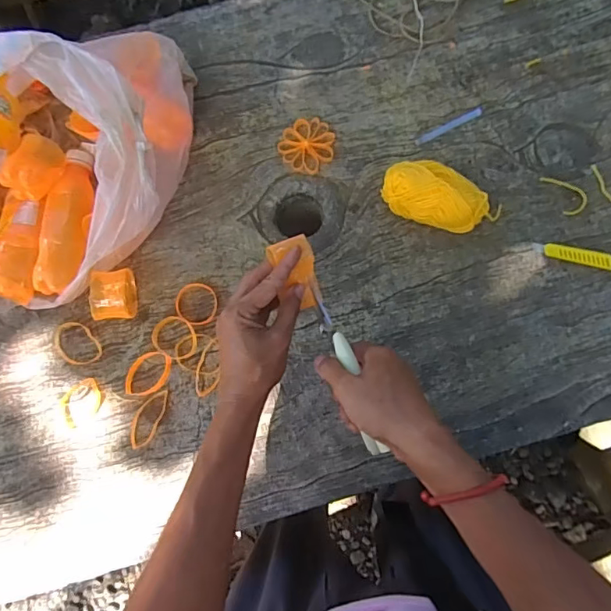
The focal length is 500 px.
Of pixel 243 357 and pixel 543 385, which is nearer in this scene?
pixel 243 357

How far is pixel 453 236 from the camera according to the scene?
576mm

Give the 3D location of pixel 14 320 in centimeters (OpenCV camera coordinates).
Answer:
(-33.7, 1.7, 56.2)

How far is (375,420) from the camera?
0.368m

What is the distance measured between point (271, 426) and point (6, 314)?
33.1cm

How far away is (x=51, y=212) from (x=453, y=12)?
1.746 ft

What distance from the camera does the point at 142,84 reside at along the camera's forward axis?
1.768ft

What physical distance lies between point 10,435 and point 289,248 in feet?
1.239

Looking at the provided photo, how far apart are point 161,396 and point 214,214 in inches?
8.53

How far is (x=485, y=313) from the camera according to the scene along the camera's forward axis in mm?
562

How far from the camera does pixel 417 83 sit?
60.5 centimetres

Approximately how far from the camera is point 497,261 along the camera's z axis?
0.570 metres

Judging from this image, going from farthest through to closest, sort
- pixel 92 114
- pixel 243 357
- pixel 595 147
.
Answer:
pixel 595 147, pixel 92 114, pixel 243 357

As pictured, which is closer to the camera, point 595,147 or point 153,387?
point 153,387

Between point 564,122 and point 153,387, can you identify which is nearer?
point 153,387

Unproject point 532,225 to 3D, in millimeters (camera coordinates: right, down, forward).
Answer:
(258, -91, 578)

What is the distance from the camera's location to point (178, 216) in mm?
581

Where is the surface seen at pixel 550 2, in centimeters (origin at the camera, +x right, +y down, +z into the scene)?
(30.0, -37.4, 62.3)

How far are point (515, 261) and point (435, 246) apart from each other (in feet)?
0.296

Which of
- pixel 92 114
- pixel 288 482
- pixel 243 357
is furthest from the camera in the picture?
pixel 288 482

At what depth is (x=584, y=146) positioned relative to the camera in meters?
0.594

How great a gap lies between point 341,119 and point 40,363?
45.0 cm

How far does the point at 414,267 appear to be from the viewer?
57.1cm
